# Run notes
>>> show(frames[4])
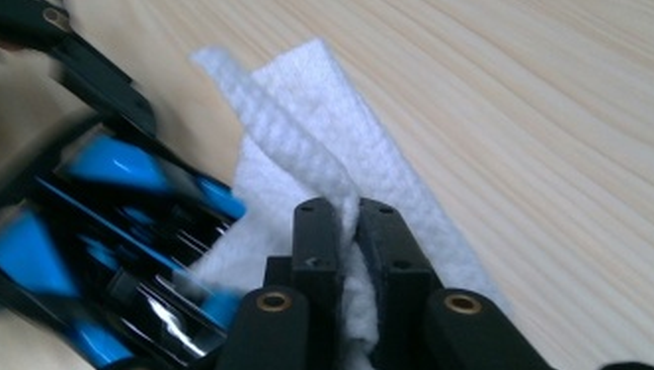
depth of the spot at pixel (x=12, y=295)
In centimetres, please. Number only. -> 11.1
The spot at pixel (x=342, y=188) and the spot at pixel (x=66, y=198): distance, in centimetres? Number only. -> 8.7
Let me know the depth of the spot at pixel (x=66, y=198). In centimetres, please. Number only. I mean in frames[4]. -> 12.7
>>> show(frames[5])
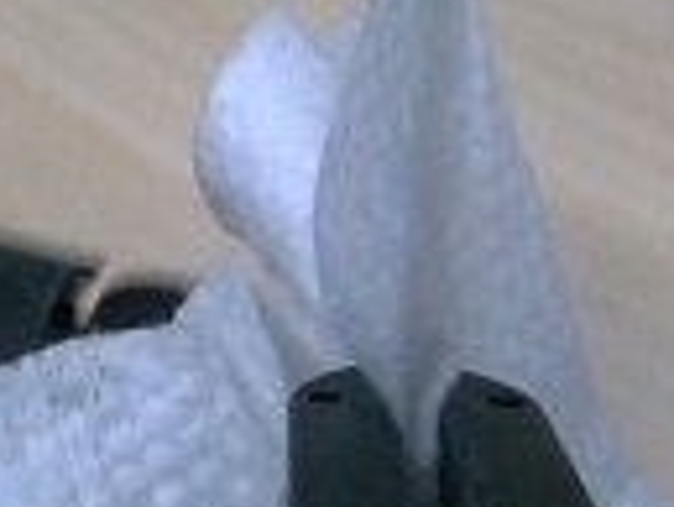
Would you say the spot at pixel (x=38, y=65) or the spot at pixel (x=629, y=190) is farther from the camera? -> spot at pixel (x=38, y=65)
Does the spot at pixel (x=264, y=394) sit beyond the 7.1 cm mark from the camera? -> yes
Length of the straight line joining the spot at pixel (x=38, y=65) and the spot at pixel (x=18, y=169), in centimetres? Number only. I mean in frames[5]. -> 2.4
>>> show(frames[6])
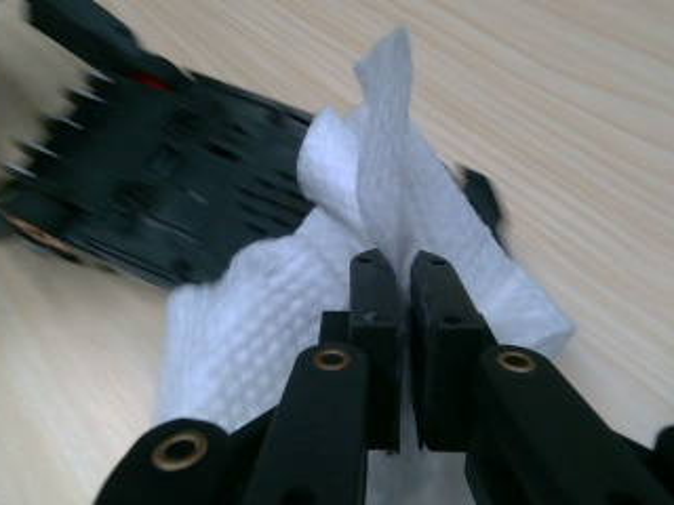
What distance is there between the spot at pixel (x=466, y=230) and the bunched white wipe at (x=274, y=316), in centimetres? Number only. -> 5.1
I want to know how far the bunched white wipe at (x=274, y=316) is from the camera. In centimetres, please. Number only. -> 9.3
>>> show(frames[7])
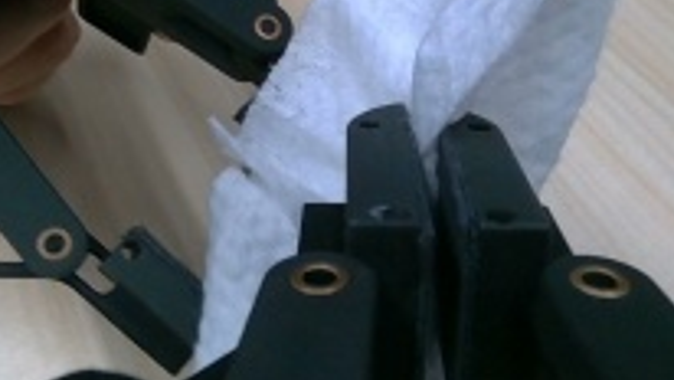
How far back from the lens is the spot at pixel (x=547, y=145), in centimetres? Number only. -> 11.5
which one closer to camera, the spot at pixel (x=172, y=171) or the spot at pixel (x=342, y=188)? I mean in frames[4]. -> spot at pixel (x=342, y=188)
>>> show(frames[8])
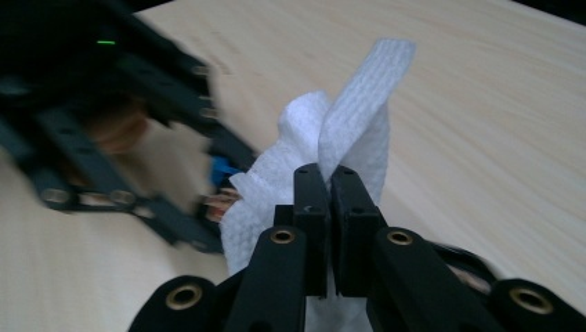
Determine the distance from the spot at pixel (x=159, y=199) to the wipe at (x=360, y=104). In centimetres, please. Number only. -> 8.7
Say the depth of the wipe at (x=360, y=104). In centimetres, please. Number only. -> 9.9
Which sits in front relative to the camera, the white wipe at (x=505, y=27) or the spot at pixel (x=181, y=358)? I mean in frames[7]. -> white wipe at (x=505, y=27)
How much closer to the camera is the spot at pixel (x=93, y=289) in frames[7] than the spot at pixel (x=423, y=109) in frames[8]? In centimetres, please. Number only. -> 12.8
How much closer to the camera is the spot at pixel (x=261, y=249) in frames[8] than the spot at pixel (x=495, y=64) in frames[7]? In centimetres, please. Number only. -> 3.5
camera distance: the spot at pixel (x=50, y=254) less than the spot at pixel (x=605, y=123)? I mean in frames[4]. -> yes
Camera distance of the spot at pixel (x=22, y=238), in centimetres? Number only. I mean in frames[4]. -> 12.0
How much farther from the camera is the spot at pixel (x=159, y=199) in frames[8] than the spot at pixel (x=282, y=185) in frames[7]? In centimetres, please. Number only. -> 2.2
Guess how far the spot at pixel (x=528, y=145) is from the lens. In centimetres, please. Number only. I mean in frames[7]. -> 11.2
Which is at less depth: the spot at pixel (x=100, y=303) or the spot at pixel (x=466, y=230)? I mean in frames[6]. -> spot at pixel (x=466, y=230)
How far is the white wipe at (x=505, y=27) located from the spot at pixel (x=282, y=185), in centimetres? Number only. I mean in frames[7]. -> 3.8
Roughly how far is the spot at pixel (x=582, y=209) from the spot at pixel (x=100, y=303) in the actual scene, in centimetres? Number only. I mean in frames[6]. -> 16.6
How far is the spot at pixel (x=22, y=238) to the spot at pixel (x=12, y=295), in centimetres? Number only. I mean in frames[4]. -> 1.8
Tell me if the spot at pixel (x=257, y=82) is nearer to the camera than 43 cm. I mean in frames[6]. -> yes
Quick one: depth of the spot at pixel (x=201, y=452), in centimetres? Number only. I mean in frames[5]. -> 9.1
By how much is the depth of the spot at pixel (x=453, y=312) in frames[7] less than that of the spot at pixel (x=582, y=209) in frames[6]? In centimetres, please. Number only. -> 7.9
